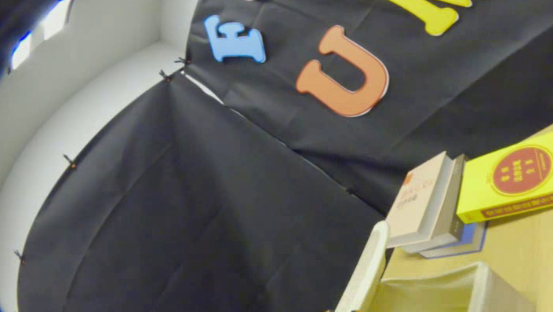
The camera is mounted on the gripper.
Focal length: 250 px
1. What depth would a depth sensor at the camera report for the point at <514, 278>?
8 inches
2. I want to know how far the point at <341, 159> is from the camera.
40 inches
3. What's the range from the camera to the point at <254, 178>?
44 inches
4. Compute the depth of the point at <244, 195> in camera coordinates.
42 inches
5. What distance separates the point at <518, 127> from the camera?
18 inches
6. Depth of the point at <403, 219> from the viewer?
19 inches
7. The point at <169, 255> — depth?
34 inches
